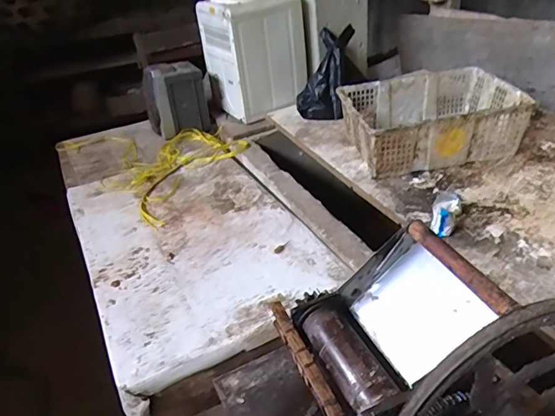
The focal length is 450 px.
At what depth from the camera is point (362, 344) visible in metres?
0.535

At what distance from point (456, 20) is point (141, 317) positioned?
5.045ft

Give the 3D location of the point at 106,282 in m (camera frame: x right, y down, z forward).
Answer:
(-0.414, 0.182, 1.076)

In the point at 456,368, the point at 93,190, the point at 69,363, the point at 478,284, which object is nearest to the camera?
the point at 456,368

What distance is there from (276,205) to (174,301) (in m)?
0.424

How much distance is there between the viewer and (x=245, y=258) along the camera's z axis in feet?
3.624

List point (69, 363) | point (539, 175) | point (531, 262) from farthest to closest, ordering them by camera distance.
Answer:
point (69, 363) > point (539, 175) > point (531, 262)

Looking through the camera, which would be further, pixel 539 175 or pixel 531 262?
pixel 539 175

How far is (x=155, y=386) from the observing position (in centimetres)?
84.0

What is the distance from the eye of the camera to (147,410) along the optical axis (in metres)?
0.851

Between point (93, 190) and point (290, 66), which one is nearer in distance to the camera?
point (93, 190)

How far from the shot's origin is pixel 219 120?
1793 millimetres

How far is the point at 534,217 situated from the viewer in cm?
106.6

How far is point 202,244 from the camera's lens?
116.9 cm

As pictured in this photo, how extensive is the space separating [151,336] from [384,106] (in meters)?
1.031

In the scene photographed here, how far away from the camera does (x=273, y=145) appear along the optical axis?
5.587 feet

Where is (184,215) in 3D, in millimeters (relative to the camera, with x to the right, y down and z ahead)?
(-269, 23, 1290)

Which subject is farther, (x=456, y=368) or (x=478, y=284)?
(x=478, y=284)

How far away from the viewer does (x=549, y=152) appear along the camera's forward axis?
1.297 metres

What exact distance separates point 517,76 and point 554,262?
929 mm

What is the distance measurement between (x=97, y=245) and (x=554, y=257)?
109.7cm

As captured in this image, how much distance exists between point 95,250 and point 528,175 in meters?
1.181

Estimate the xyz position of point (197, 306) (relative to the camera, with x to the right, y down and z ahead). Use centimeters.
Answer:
(-17.5, 21.6, 97.6)
